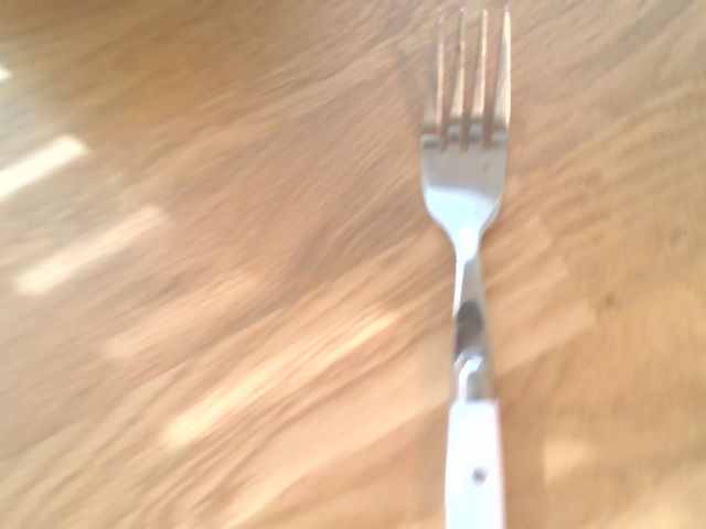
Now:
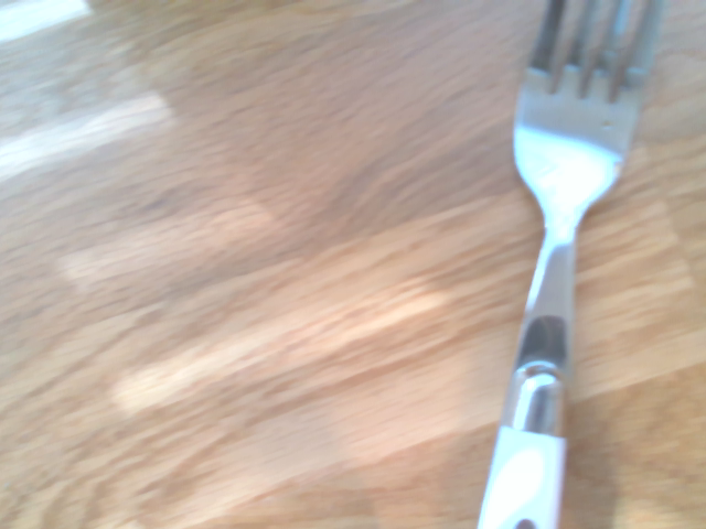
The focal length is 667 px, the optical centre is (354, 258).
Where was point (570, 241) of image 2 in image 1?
[475, 257]
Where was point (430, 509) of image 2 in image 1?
[413, 473]
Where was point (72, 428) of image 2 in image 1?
[136, 468]
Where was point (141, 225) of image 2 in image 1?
[159, 306]
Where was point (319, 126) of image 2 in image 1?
[279, 206]
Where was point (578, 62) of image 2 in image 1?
[457, 123]
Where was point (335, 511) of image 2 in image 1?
[345, 489]
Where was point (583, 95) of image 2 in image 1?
[465, 147]
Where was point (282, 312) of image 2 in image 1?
[278, 350]
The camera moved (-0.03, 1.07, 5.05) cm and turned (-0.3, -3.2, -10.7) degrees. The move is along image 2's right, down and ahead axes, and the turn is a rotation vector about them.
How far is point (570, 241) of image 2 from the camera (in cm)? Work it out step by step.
Match in image 1: (475, 257)
Lens distortion: small
With the camera's turn undone = (475, 257) rotated by (0.3, 3.2, 10.7) degrees = (512, 280)
Parallax in x = 512 − 570 = -58 px
Pixels from centre = 512 − 354 = 158 px
Depth = (focal length × move right − pixels from centre × move ahead) / parallax = (667 × (-0.03) − 158 × 5.05) / (-58) = (-20.01 − 797.9) / (-58) = -817.91 / (-58) = 14.1 cm
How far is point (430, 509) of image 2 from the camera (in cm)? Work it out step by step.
Match in image 1: (413, 473)
Lens distortion: small
With the camera's turn undone = (413, 473) rotated by (0.3, 3.2, 10.7) degrees = (410, 481)
Parallax in y = 481 − 509 = -28 px
Pixels from centre = 481 − 258 = 223 px
Depth = (focal length × move down − pixels from centre × move ahead) / parallax = (667 × 1.07 − 223 × 5.05) / (-28) = (713.69 − 1126.15) / (-28) = -412.46 / (-28) = 14.7 cm
